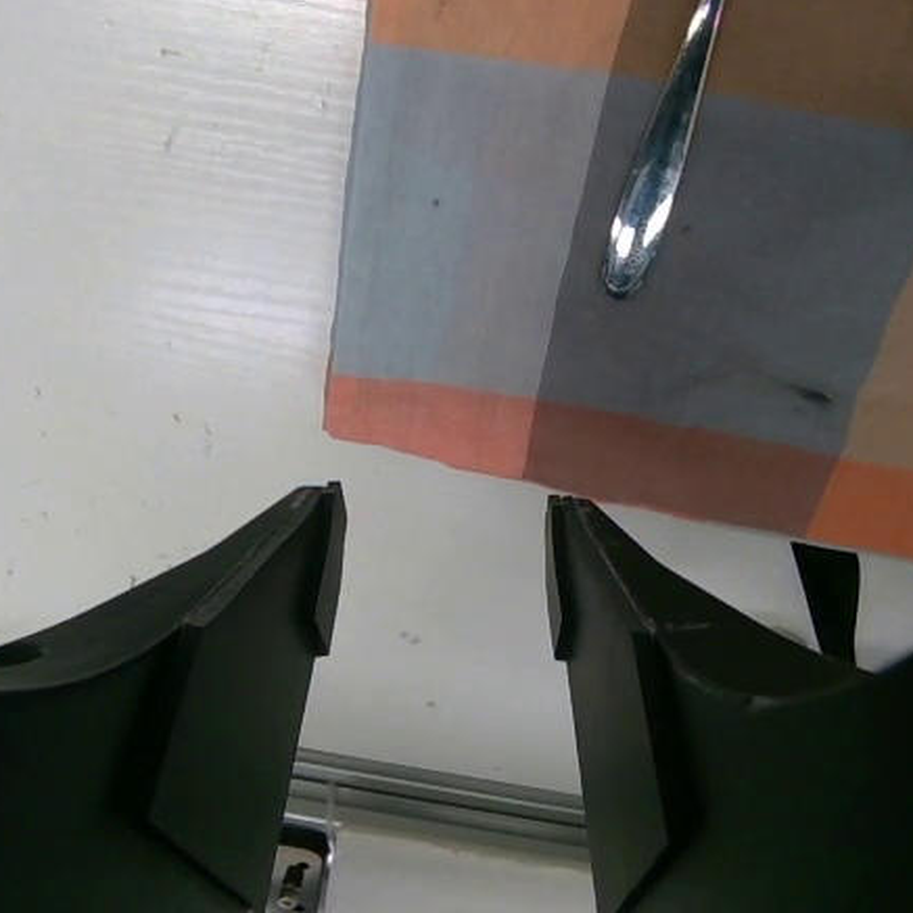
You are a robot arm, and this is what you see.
Prompt: Hey, is the silver metal fork within 0.2 meters of your fingertips right now?
A) No B) Yes
Response: B)

